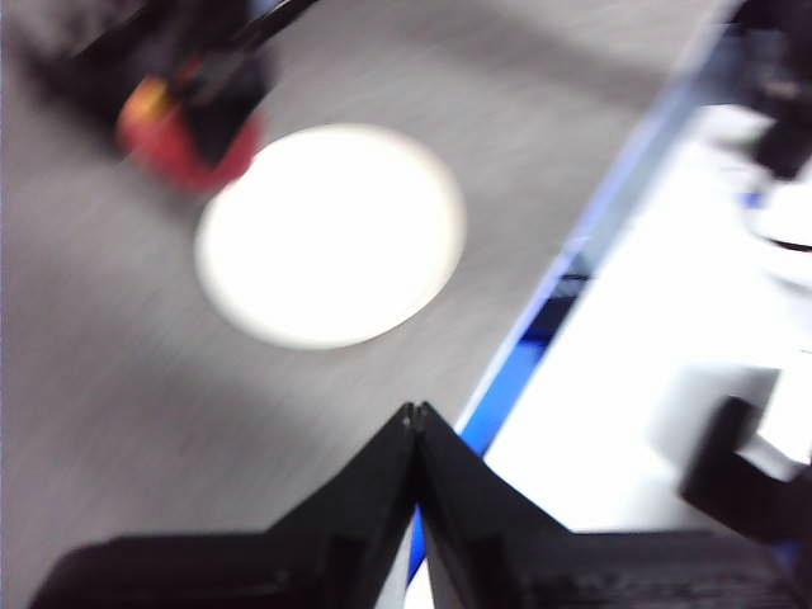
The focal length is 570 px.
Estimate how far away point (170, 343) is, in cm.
43.5
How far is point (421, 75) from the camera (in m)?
0.569
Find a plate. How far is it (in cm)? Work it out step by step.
Pixel: (333, 236)
Edge pixels: (240, 329), (425, 148)
Size in the image = sqrt((425 - 240)^2 + (329 - 148)^2) = 259 px
Physical size: about 23.1 cm
Depth = focal length * physical size / size in the image = 570 * 23.1 / 259 = 50.8 cm
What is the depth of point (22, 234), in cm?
47.4
